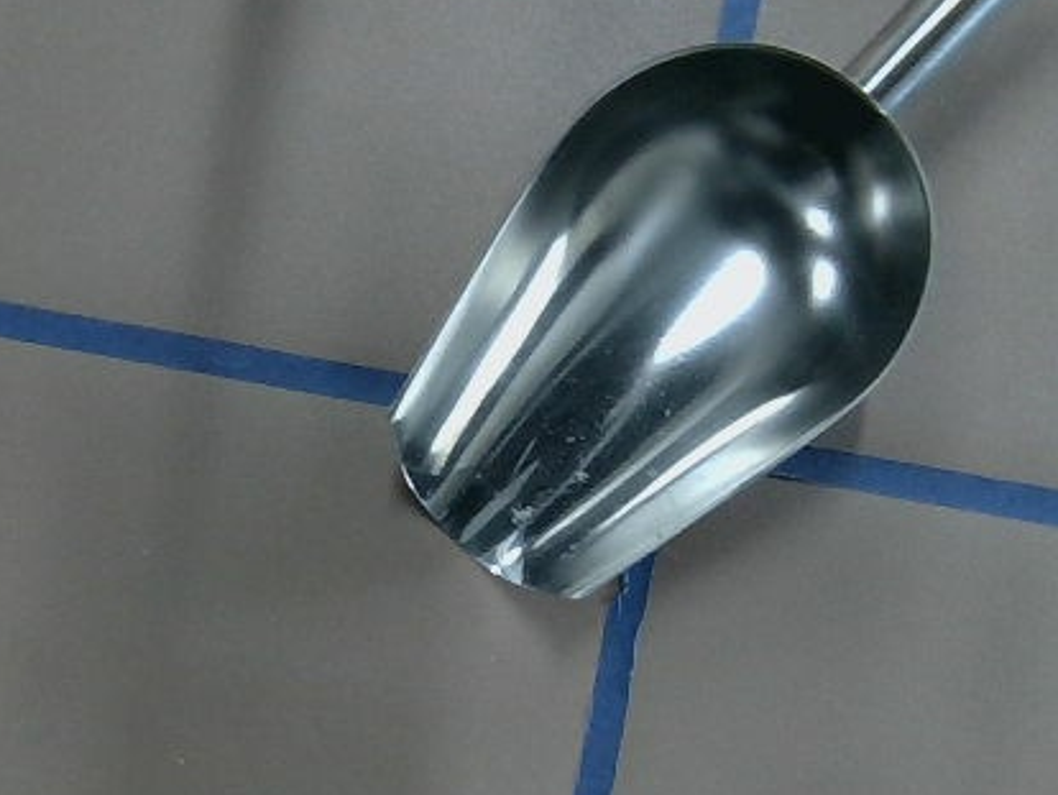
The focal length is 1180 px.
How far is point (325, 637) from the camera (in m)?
0.325
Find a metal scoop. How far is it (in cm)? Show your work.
Pixel: (698, 287)
Edge pixels: (603, 98), (916, 306)
Size in pixels = √((916 − 603)² + (306 − 98)²) = 376 px
Actual size ≈ 9.0 cm
Depth = focal length × actual size ÷ size in pixels = 1180 × 9.0 ÷ 376 = 28.2 cm
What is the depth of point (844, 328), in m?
0.291
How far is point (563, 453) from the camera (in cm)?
30.6
